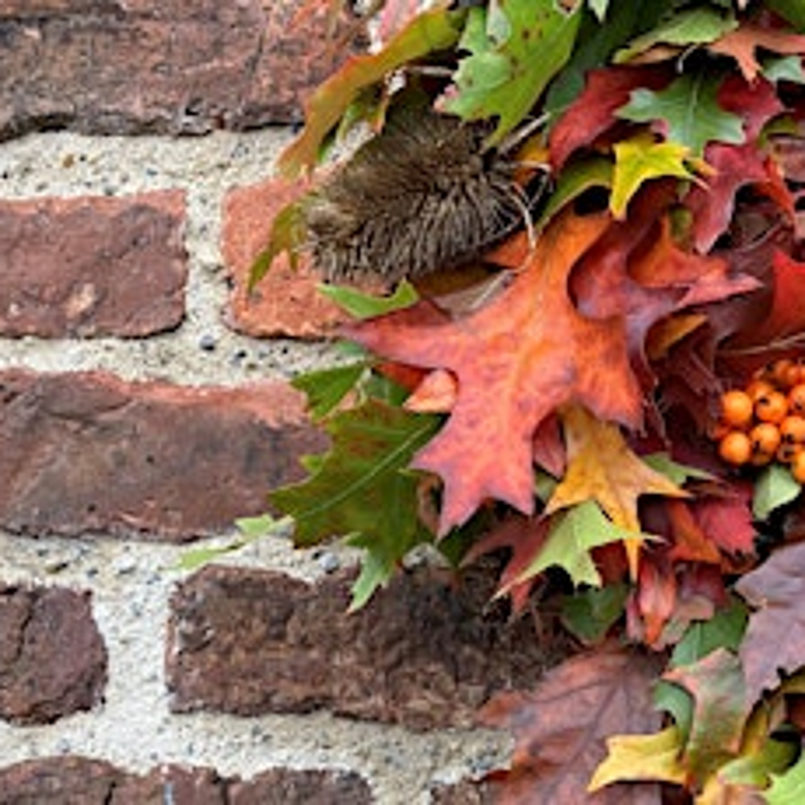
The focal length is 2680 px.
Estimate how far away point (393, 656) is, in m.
1.423
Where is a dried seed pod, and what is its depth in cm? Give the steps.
Position in the image: (414, 201)
Endpoints: (306, 243), (509, 162)
Size in pixels = sqrt((509 - 306)^2 + (243 - 162)^2) = 219 px
Real size ≈ 10.4 cm
Depth = focal length * real size / size in pixels = 2680 * 10.4 / 219 = 127.3 cm
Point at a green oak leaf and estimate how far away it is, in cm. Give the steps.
Position in the image: (365, 488)
Endpoints: (355, 603), (383, 400)
Size in pixels = sqrt((383 - 355)^2 + (603 - 400)^2) = 205 px
Real size ≈ 9.9 cm
Depth = focal length * real size / size in pixels = 2680 * 9.9 / 205 = 129.4 cm
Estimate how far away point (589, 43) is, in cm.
126.9
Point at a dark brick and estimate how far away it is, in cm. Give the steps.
Position in the image: (348, 652)
Endpoints: (169, 642), (561, 656)
Size in pixels = sqrt((561 - 169)^2 + (656 - 642)^2) = 392 px
Real size ≈ 20.9 cm
Depth = focal length * real size / size in pixels = 2680 * 20.9 / 392 = 142.9 cm
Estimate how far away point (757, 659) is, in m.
1.221
